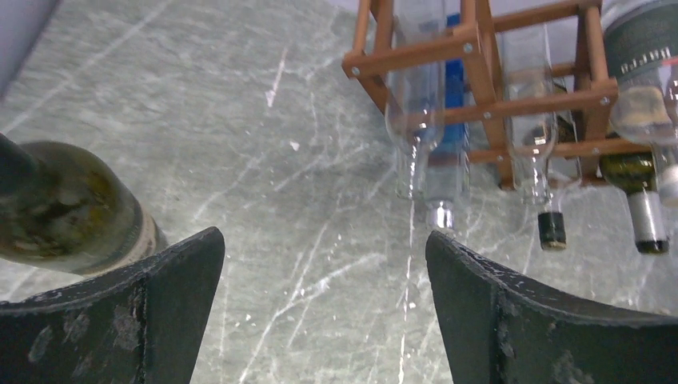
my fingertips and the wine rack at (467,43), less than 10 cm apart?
No
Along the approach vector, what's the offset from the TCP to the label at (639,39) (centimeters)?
About 25.8 cm, forward only.
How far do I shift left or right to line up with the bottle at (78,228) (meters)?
0.142 m left.
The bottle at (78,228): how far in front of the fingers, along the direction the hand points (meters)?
Around 0.026 m forward.
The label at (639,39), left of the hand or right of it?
Pretty sure it's right.
